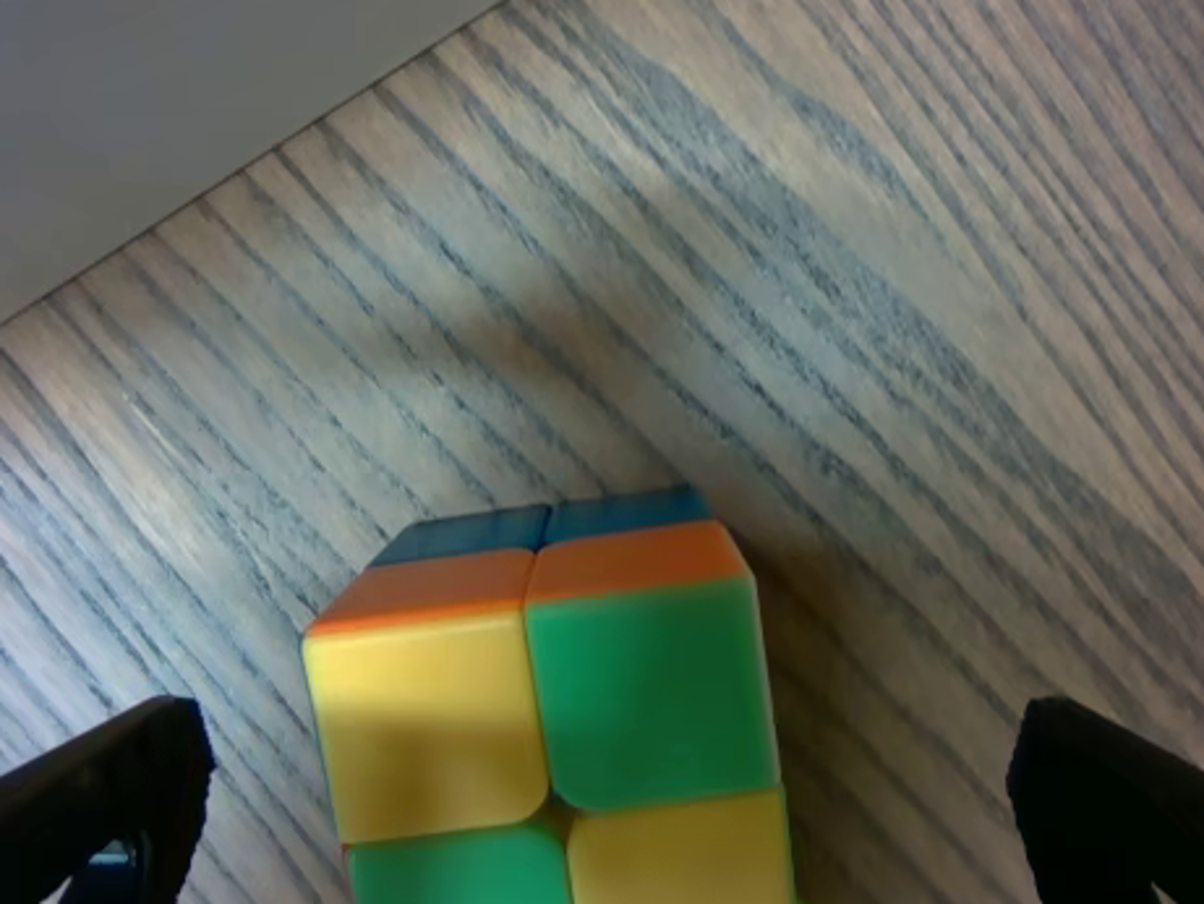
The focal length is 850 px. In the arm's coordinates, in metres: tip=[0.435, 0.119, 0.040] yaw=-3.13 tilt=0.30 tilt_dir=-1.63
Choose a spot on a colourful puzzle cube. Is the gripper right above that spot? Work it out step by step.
Colourful puzzle cube: at (534, 651)
Where the gripper would land: (596, 749)
Offset right in the image ~ -0.007 m
Offset up in the image ~ 0.013 m
Image right, in the arm's axes = (cos(yaw), sin(yaw)) = (cos(-3.13), sin(-3.13)) = (-1.000, -0.012)
Image up, in the arm's axes = (-sin(yaw), cos(yaw)) = (0.012, -1.000)
Move = offset right * image right + offset up * image up = -0.007 * (-1.000, -0.012) + 0.013 * (0.012, -1.000) = (0.007, -0.013) m
New position = tip + move = (0.435, 0.119) + (0.007, -0.013) = (0.442, 0.106) m
Distance to move = sqrt(0.007**2 + (-0.013)**2) = 0.015 m
Lined up (within 0.02 m)? 0.015 < 0.02, so yes
